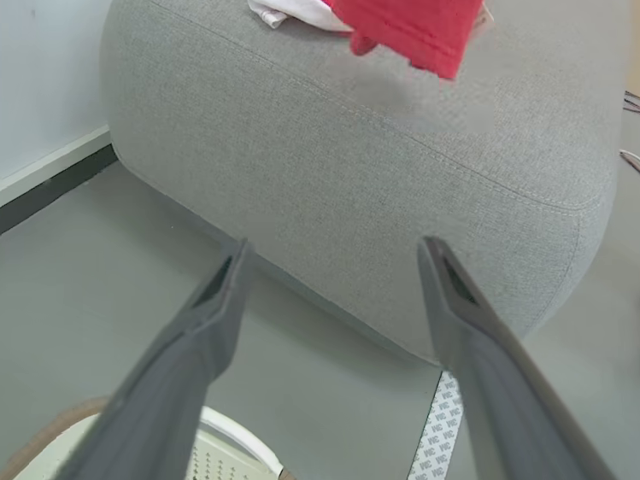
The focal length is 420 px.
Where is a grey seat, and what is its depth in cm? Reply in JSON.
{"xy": [335, 155], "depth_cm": 38.2}
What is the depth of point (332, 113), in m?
0.376
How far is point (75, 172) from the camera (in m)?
0.618
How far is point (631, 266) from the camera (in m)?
0.780
